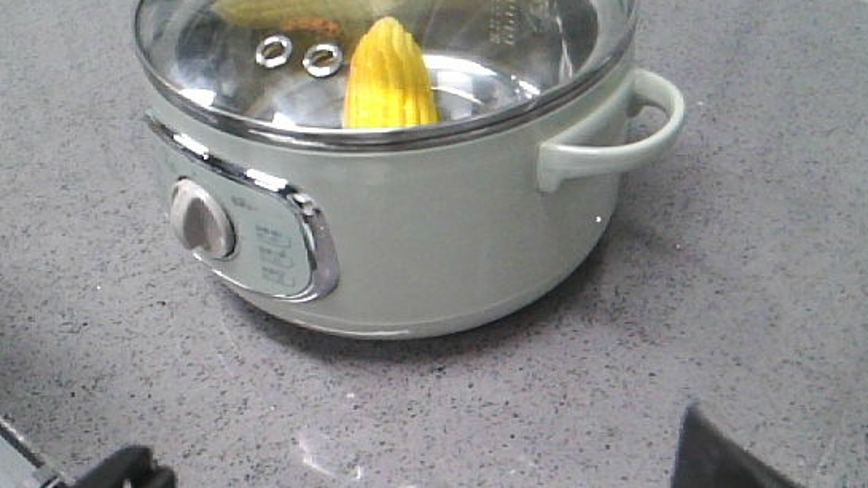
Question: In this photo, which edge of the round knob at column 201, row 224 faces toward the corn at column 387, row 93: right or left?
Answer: right

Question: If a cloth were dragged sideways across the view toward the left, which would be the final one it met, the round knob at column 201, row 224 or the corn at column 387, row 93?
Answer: the round knob

